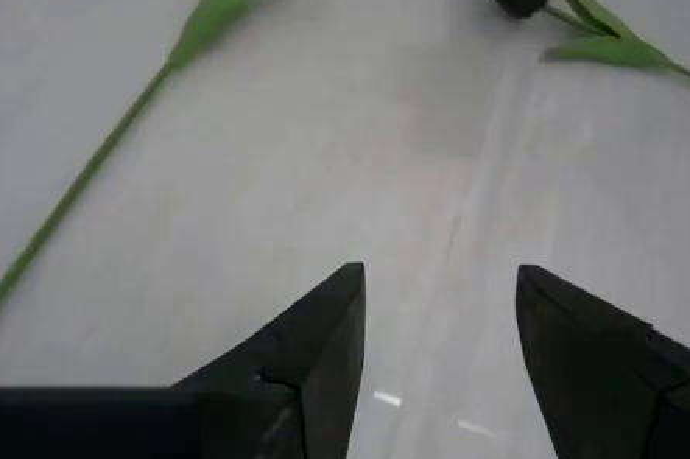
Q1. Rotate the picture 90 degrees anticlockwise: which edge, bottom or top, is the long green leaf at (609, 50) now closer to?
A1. top

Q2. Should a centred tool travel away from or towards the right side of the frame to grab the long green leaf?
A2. towards

